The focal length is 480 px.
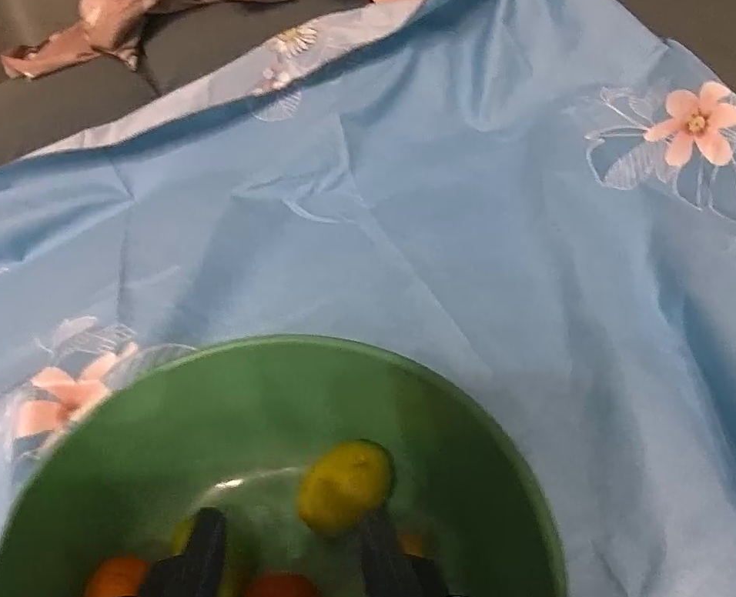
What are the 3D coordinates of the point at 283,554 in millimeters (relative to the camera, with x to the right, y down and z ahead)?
(-35, 112, 185)

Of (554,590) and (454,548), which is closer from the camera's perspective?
(554,590)

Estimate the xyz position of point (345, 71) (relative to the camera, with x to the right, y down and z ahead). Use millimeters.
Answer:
(-15, -244, 464)

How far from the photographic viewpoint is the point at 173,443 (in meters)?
0.19

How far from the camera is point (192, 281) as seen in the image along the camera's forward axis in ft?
1.02

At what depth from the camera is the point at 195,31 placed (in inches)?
18.09

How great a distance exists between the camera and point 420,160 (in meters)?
0.43

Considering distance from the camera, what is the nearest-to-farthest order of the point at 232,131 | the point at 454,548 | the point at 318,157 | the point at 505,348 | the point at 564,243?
the point at 454,548, the point at 505,348, the point at 564,243, the point at 318,157, the point at 232,131

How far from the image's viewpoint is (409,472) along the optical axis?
0.19 m

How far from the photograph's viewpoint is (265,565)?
180 millimetres

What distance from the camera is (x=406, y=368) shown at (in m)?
0.16

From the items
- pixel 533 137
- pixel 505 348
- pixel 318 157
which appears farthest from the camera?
pixel 533 137

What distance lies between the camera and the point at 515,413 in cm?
23.2

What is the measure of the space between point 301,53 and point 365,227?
232mm

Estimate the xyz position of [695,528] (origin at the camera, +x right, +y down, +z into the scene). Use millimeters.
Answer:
(150, 89, 155)

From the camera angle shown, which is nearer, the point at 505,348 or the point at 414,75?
the point at 505,348

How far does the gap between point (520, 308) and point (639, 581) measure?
0.575ft

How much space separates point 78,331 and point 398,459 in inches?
10.72

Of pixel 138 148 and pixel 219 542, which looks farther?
pixel 138 148

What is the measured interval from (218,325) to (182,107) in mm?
273

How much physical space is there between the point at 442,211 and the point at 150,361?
247 millimetres

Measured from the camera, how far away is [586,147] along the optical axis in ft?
1.31

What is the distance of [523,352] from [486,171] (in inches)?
8.48
